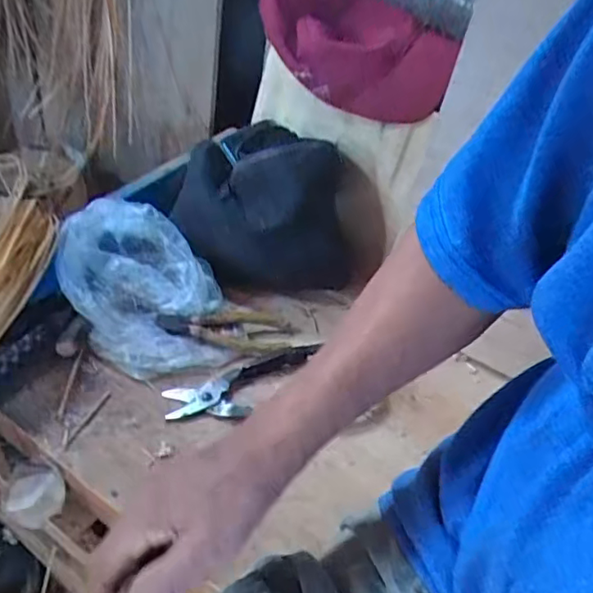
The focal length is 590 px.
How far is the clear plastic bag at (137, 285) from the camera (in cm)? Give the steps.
Edge pixels: (93, 200), (184, 370)
Physical size ≈ 21.0 cm
Size in the image = √((184 - 93)² + (370 - 200)²) = 193 px
Depth = focal length × physical size / size in the image = 590 × 21.0 / 193 = 64.2 cm
